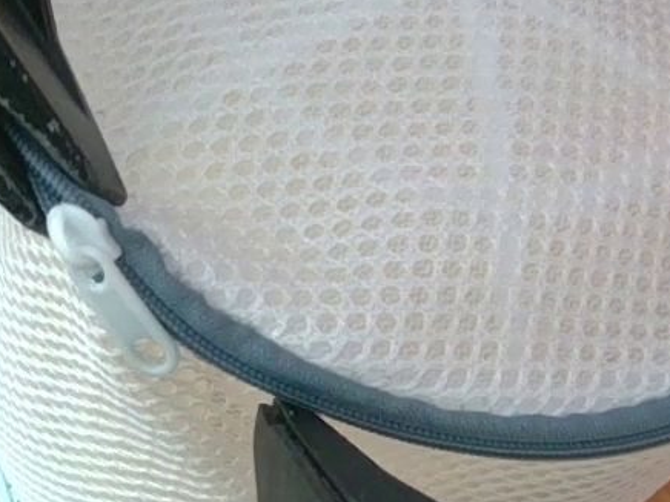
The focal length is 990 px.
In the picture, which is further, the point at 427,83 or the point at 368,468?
the point at 427,83

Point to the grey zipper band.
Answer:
[552,432]

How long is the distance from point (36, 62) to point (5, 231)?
0.041 m

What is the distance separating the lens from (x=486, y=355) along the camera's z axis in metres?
0.151

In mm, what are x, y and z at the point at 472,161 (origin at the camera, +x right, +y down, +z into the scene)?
(20, -14, 162)

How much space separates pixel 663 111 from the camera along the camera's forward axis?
180 mm

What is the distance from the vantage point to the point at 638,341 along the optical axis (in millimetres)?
162

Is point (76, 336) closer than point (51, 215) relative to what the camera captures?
No

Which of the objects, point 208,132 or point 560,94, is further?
point 560,94

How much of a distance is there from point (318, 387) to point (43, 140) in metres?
0.051

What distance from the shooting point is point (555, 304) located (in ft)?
0.517

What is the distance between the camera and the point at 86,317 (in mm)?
147

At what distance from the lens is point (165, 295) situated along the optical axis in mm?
140

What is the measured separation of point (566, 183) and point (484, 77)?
0.021 metres

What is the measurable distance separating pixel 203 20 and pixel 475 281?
5.9 centimetres

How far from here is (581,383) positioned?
155mm

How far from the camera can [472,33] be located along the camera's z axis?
17.3cm

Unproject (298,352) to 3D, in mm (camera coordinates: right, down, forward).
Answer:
(-6, 14, 143)
